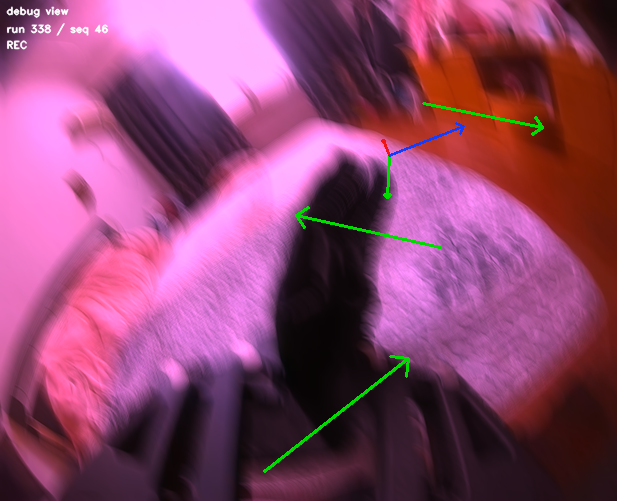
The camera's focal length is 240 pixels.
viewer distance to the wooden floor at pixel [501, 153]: 1026 millimetres
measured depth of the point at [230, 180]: 1861 millimetres
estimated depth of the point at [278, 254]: 622 millimetres
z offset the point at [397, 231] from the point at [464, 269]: 134 millimetres
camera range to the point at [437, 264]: 350 millimetres
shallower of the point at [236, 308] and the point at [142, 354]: the point at [236, 308]
